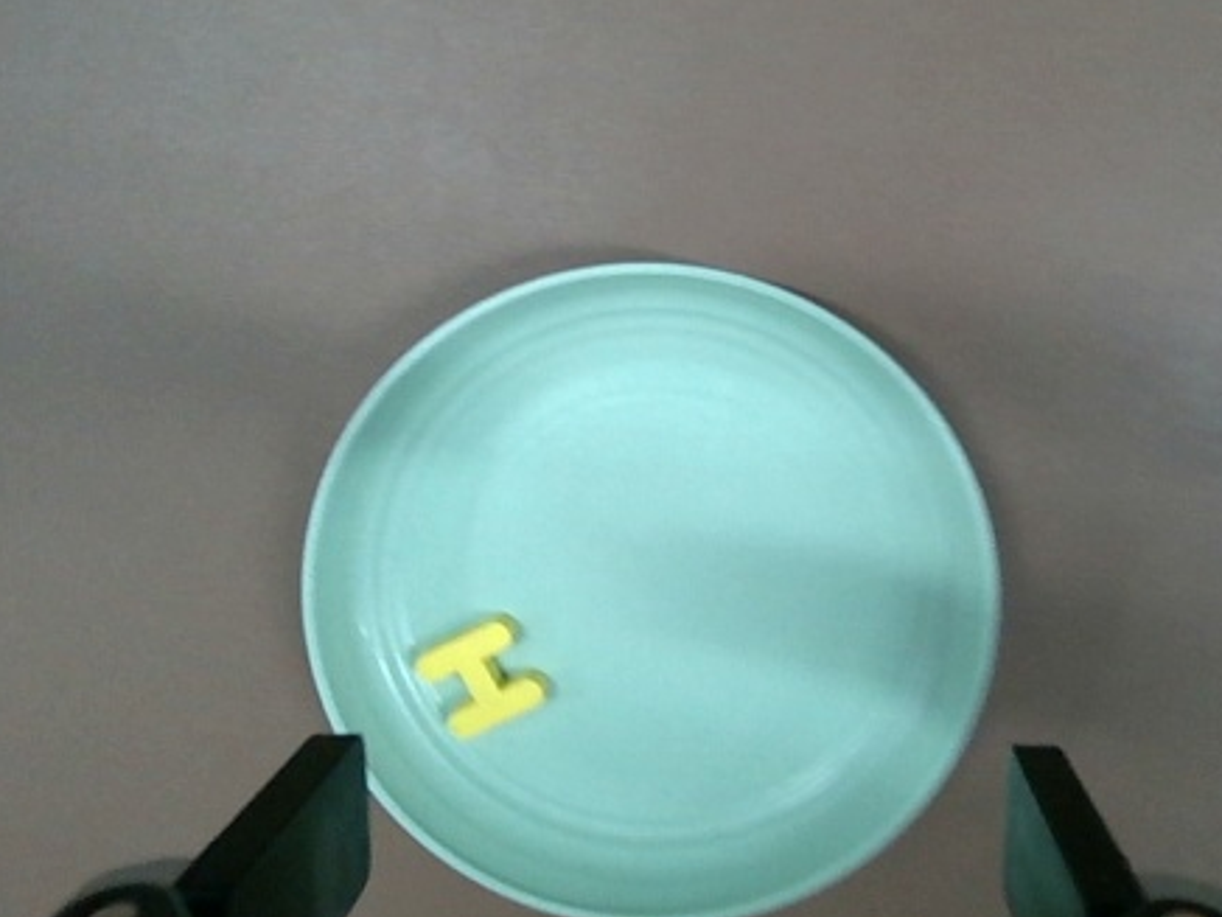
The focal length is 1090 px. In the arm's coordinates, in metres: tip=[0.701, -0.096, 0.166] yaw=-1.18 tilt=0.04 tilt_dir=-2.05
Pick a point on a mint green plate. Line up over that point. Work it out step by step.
Mint green plate: at (671, 466)
Where the gripper would land: (707, 525)
Gap right in the picture ≈ -0.011 m
Gap up in the picture ≈ 0.018 m
Picture right, in the arm's axes = (cos(yaw), sin(yaw)) = (cos(-1.18), sin(-1.18)) = (0.381, -0.925)
Picture up, in the arm's axes = (-sin(yaw), cos(yaw)) = (0.925, 0.381)
Move = gap right * picture right + gap up * picture up = -0.011 * (0.381, -0.925) + 0.018 * (0.925, 0.381) = (0.012, 0.017) m
Target = tip + move = (0.701, -0.096) + (0.012, 0.017) = (0.713, -0.079) m
Distance to move = sqrt(0.012^2 + 0.017^2) = 0.021 m
Already lined up (within 0.02 m)? 0.021 >= 0.02, so no
